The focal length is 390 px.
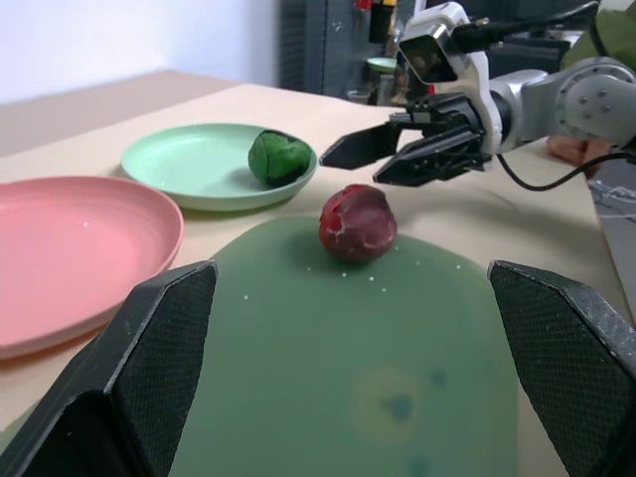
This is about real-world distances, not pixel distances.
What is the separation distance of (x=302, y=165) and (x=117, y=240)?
177 mm

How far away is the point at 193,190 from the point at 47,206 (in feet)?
0.38

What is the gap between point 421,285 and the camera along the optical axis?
274 mm

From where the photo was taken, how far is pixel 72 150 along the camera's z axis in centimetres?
43.7

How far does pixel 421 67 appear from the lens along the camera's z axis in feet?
0.92

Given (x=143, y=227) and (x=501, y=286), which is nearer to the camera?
(x=501, y=286)

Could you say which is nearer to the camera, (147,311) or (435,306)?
(147,311)

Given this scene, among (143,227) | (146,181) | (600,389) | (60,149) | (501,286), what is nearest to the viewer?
(600,389)

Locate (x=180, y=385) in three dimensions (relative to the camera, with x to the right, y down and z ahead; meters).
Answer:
(-0.027, 0.029, 0.077)

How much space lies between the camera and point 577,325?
2.65 inches

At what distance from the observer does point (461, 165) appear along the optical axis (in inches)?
11.45

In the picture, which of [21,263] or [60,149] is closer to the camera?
[21,263]

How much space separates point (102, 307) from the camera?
211 mm

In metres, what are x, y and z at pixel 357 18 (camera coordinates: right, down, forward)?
(0.125, -0.696, 1.224)

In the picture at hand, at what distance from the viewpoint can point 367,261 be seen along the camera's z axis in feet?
0.95

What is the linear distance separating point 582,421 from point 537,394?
0.01 meters

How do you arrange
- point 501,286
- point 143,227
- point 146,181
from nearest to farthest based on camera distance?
point 501,286 → point 143,227 → point 146,181

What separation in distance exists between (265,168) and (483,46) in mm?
204

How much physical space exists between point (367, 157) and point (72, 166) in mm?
302

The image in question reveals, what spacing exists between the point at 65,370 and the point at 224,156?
399 mm

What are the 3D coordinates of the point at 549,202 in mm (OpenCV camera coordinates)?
(242, -39, 408)

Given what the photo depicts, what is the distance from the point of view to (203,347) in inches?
3.57

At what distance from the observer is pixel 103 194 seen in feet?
1.08
